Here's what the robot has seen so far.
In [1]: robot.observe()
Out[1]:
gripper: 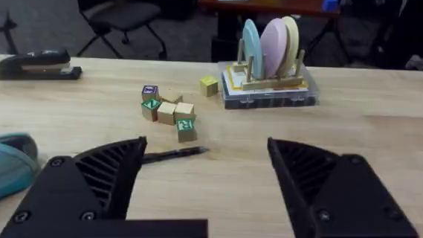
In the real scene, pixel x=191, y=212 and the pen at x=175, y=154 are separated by 10.5 cm, point to point.
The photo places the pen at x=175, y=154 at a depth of 45.6 cm.
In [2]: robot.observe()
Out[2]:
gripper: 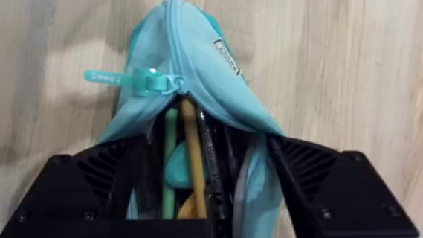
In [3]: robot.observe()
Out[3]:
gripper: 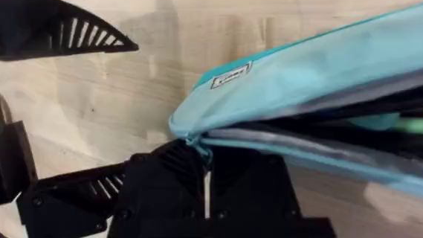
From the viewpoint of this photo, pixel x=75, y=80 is 35.1 cm away.
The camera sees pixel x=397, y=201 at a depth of 20.5 cm.
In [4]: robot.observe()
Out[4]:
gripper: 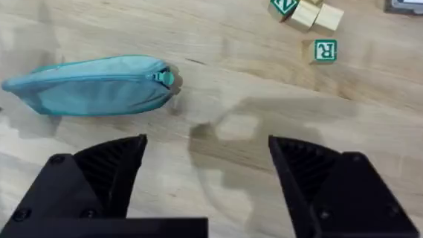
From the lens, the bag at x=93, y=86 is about 35.6 cm away.
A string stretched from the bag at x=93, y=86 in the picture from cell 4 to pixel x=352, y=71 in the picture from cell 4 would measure 36.5 cm.
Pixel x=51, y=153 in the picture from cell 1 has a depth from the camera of 46.0 cm.
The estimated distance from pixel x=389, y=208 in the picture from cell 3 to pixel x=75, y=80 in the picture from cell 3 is 36.2 cm.
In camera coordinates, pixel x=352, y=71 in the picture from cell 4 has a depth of 40.1 cm.
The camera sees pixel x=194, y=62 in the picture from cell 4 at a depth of 42.1 cm.
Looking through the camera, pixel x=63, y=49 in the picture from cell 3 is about 19.0 cm away.
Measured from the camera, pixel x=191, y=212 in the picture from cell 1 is 38.7 cm away.
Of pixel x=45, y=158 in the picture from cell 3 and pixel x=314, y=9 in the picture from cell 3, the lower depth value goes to pixel x=314, y=9 in the picture from cell 3.
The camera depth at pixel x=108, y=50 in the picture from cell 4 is 43.3 cm.
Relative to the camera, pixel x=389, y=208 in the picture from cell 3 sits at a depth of 20.8 cm.
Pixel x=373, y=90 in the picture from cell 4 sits 39.9 cm from the camera.
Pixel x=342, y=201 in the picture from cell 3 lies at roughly 22.2 cm from the camera.
